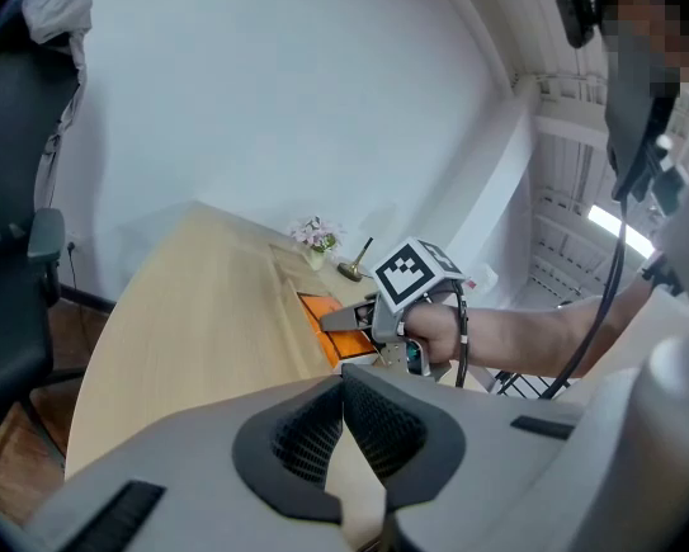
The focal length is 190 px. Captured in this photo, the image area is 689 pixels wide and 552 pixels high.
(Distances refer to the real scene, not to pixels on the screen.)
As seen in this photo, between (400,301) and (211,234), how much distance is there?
0.556 m

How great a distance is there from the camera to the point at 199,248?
0.397 metres

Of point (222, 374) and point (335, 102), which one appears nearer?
point (222, 374)

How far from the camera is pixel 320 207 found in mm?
905

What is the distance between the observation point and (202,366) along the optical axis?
0.195 meters

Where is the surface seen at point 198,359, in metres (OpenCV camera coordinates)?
(-0.188, 0.109, 0.199)

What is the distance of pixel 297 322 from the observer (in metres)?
0.291

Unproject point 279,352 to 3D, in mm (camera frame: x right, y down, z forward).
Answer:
(-107, 127, 296)

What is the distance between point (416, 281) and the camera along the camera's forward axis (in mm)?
182

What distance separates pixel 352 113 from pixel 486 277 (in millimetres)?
1605

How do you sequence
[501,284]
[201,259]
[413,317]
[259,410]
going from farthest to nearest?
[501,284] > [201,259] > [413,317] > [259,410]

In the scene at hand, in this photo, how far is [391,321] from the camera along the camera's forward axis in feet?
0.638

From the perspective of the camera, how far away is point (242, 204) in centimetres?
73.1

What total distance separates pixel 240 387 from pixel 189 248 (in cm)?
35.4

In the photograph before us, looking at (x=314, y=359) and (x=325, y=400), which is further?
(x=314, y=359)

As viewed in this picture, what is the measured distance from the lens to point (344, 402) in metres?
0.100

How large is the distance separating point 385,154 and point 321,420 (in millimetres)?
1107

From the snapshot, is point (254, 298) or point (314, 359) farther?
point (254, 298)

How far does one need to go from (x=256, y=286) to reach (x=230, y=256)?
0.124 m

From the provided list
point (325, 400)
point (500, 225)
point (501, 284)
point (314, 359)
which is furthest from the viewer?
point (501, 284)

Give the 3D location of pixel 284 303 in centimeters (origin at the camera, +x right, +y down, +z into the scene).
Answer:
(-10.9, 5.1, 33.8)

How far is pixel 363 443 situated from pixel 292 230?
60.2 cm

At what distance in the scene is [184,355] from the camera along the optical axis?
0.622 ft
